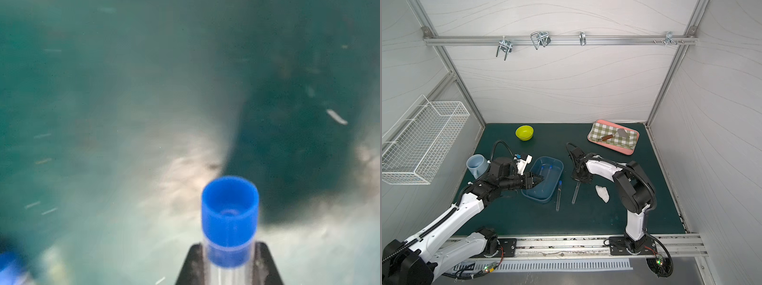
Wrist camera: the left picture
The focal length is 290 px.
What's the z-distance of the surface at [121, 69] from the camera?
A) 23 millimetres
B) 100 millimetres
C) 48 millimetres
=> B) 100 millimetres
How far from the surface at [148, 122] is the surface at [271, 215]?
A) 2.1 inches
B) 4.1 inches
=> A) 2.1 inches
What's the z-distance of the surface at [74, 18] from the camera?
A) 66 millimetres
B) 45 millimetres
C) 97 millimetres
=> C) 97 millimetres
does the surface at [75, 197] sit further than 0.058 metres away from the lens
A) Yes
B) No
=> A) Yes
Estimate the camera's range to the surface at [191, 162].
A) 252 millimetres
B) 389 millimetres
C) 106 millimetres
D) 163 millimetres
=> C) 106 millimetres
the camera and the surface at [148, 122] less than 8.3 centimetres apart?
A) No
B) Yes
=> A) No
